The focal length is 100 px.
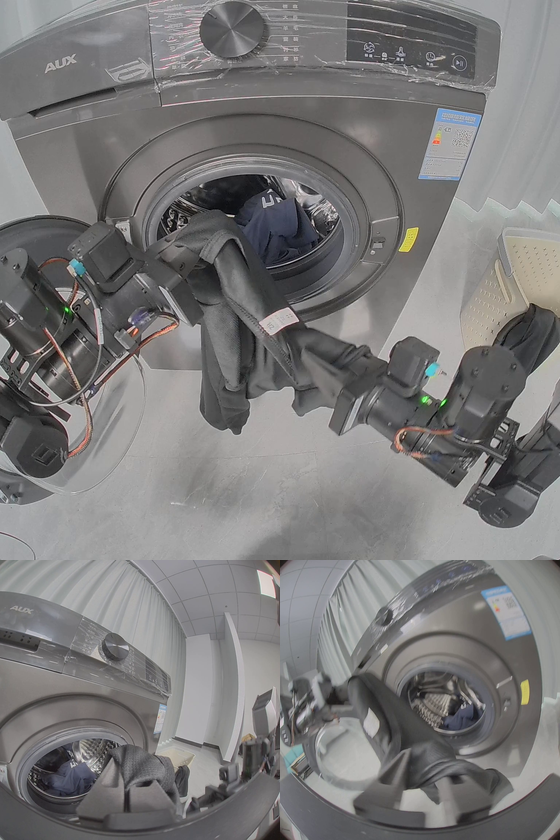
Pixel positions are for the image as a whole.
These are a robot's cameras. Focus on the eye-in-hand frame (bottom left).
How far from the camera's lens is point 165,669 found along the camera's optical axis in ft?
5.08

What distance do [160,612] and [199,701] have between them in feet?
6.55

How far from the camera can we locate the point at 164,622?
1.47 meters

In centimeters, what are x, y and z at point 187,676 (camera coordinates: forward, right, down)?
(234.1, 119.4, -57.0)

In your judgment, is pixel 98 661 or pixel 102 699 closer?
pixel 98 661

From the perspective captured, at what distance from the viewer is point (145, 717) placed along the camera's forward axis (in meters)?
0.30

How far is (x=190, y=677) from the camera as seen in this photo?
2.30m

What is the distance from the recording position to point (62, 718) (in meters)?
0.13

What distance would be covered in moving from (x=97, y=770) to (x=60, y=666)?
0.57m

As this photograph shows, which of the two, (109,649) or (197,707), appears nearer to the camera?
(109,649)

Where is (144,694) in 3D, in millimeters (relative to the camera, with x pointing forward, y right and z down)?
(275, 13, -14)

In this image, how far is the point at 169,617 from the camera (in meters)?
1.60

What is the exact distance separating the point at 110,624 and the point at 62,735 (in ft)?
3.27

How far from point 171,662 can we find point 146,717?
5.493 feet

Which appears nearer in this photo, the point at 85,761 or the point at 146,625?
the point at 85,761

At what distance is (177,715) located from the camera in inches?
87.87

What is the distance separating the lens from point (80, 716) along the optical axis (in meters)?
0.16

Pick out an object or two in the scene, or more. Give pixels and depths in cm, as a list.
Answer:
- drum (67, 776): 26.1 cm
